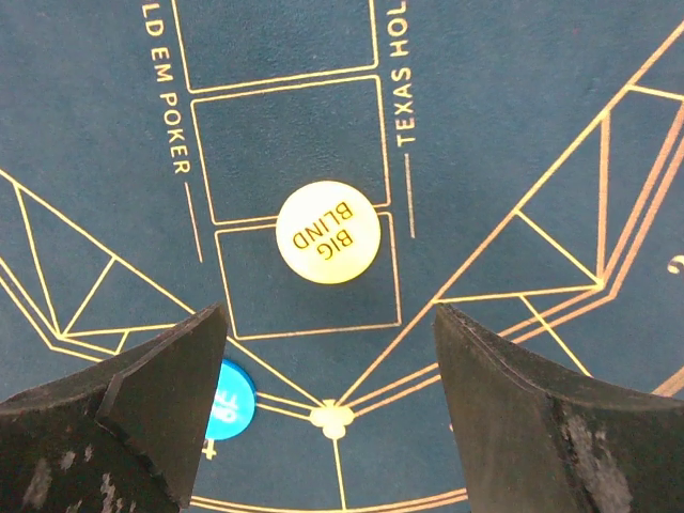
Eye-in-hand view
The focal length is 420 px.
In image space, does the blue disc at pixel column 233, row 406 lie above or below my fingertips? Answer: Below
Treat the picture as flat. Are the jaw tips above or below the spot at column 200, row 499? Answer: Above
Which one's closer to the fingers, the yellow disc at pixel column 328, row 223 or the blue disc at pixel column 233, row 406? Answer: The yellow disc
